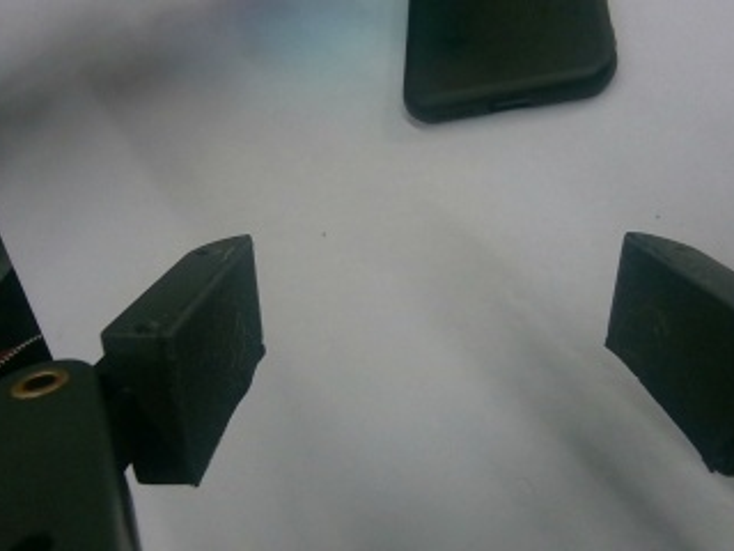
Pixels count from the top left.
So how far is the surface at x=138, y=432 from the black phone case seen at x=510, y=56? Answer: That's roughly 6.7 inches.
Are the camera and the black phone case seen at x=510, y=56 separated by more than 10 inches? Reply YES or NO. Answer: NO
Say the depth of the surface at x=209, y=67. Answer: Close to 10.2 inches.
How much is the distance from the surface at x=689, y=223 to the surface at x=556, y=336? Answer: That's roughly 2.0 inches.
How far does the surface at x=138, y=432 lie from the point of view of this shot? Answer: I'd say 2.9 inches.
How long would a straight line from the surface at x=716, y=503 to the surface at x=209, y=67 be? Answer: I get 10.7 inches.
